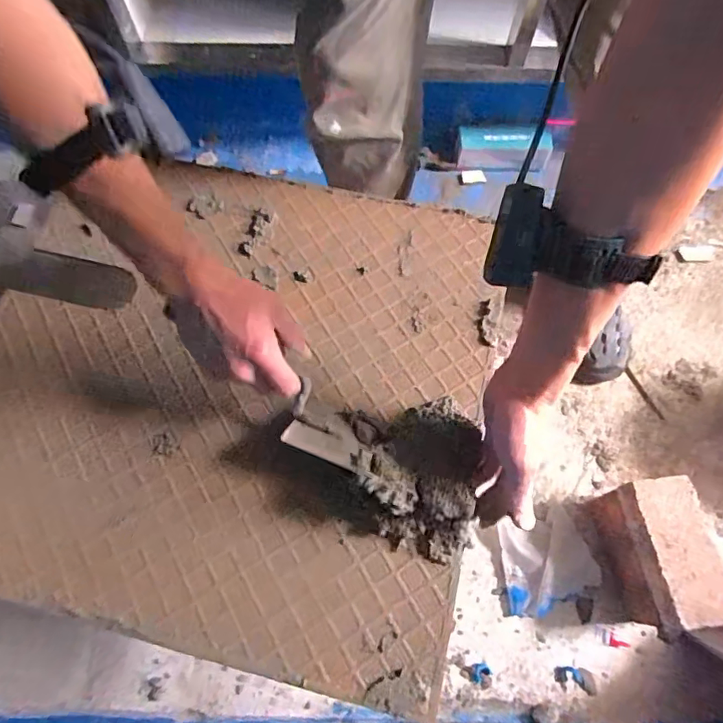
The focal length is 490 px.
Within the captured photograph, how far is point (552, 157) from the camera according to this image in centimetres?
108.2

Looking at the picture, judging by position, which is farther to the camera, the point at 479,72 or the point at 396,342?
the point at 479,72

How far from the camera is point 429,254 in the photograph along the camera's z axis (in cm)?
61.9

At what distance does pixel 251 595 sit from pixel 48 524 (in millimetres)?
224

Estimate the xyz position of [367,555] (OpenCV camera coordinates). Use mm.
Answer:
(5, 193, 472)

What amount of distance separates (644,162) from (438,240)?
1.077ft

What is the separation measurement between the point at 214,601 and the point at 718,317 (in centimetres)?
105.2

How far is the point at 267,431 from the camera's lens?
52.8cm

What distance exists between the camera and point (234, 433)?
0.526 meters

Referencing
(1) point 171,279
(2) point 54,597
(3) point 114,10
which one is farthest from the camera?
(3) point 114,10

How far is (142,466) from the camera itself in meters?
0.511

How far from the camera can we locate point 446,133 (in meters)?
1.068

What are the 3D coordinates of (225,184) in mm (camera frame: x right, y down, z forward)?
(-183, -235, 666)

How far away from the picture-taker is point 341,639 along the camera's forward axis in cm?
44.1

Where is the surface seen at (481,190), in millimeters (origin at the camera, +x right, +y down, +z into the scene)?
(256, -365, 1083)

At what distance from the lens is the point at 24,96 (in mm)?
314

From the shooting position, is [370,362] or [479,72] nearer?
[370,362]

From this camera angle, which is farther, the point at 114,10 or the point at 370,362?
the point at 114,10

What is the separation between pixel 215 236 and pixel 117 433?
266mm

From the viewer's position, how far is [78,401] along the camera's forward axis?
54.0 cm

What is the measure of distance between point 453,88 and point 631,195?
2.810 feet

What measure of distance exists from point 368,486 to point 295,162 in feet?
2.875

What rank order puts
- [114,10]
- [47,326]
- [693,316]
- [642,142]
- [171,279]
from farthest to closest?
[693,316] → [114,10] → [47,326] → [171,279] → [642,142]
